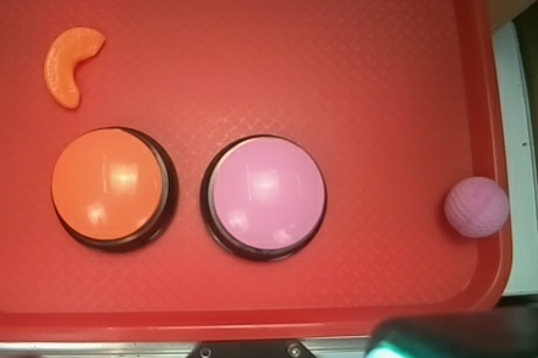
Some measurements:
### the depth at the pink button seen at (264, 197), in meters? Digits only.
0.261

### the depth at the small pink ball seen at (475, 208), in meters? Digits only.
0.262

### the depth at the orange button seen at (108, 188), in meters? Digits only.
0.258

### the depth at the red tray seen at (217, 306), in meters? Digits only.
0.291

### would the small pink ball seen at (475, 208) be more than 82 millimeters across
No.

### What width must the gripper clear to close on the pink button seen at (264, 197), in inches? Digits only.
3.2

